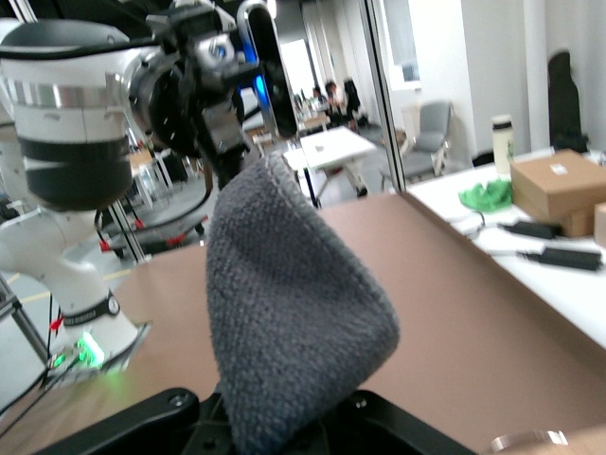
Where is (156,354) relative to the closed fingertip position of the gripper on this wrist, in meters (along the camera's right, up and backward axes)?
(-0.344, -0.241, -0.705)

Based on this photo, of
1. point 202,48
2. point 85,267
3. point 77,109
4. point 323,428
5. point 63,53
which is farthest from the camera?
point 85,267

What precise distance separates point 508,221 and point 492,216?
0.060 m

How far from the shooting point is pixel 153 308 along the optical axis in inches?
43.33

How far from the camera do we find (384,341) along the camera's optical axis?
10.2 centimetres

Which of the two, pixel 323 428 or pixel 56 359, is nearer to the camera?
pixel 323 428

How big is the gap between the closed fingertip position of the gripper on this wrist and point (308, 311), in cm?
6.6

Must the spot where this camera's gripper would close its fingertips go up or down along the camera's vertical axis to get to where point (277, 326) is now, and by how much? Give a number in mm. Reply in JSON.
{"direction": "up", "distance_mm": 30}

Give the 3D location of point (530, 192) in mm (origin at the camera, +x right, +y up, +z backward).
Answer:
(618, 99, -996)

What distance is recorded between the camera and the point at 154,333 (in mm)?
965

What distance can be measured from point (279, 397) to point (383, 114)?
1.433 metres

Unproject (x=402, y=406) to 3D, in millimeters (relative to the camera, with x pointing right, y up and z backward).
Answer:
(153, -277, -570)

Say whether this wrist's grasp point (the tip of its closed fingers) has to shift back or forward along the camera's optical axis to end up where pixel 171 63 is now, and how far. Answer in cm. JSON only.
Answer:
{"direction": "forward", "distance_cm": 15.1}

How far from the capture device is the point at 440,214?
1.186 m

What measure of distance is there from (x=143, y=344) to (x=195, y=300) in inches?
7.61

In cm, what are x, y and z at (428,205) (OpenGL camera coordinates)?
(42.7, 8.2, -126.9)

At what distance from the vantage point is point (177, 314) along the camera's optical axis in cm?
103.0

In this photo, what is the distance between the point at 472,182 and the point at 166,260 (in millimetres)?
1231

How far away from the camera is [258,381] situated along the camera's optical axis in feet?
0.325

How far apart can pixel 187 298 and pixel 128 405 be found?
1.313ft

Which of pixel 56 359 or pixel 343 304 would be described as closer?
pixel 343 304

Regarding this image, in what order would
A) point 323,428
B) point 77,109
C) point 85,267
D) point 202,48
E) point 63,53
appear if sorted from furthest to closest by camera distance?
point 85,267 > point 77,109 > point 63,53 > point 202,48 > point 323,428

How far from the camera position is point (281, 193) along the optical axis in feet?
0.343

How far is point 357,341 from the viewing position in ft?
0.342

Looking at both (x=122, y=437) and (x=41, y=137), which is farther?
(x=41, y=137)

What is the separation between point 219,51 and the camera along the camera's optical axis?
1.036 ft

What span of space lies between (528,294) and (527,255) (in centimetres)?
15.6
